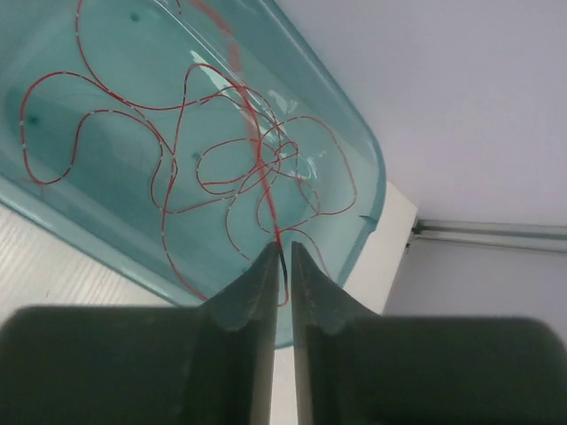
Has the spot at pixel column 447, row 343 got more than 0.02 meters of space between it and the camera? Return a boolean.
true
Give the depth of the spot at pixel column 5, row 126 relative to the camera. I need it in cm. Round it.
It's 26 centimeters away.
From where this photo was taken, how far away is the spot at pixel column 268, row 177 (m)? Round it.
Its depth is about 0.39 meters.
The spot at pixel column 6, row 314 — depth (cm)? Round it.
26 centimeters, roughly.
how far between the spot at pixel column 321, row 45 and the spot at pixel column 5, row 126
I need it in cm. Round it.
~27 centimeters
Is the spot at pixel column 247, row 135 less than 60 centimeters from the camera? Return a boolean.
true
